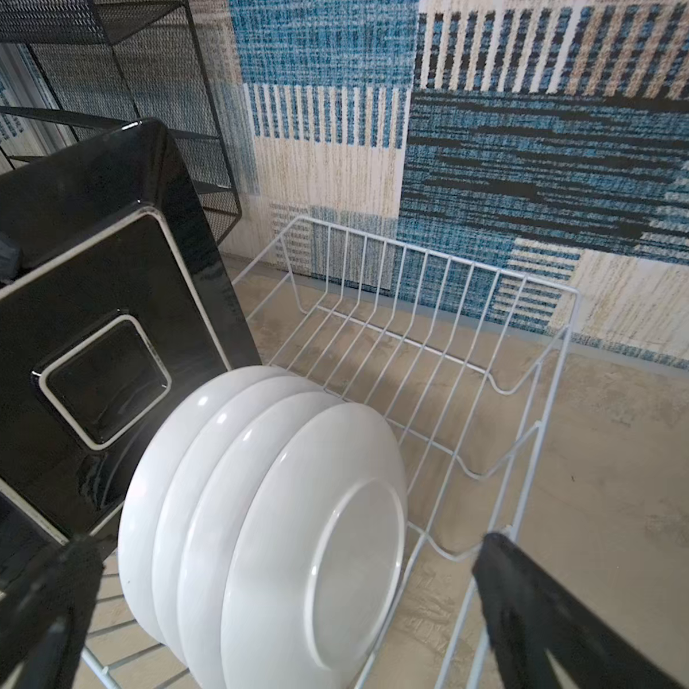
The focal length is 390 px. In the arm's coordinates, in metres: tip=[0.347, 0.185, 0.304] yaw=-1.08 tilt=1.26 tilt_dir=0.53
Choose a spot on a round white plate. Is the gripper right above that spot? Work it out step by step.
Round white plate: at (239, 472)
Going straight down, the gripper lands at: (321, 675)
Gap right in the picture: about -0.038 m
Gap up in the picture: about 0.079 m
Picture right, in the arm's axes = (cos(yaw), sin(yaw)) = (cos(-1.08), sin(-1.08)) = (0.471, -0.882)
Picture up, in the arm's axes = (-sin(yaw), cos(yaw)) = (0.882, 0.471)
Move = gap right * picture right + gap up * picture up = -0.038 * (0.471, -0.882) + 0.079 * (0.882, 0.471) = (0.052, 0.071) m
Goal = tip + move = (0.347, 0.185) + (0.052, 0.071) = (0.399, 0.256) m
Distance to move = sqrt(0.052^2 + 0.071^2) = 0.088 m
Lined up (within 0.02 m)? 0.088 >= 0.02, so no
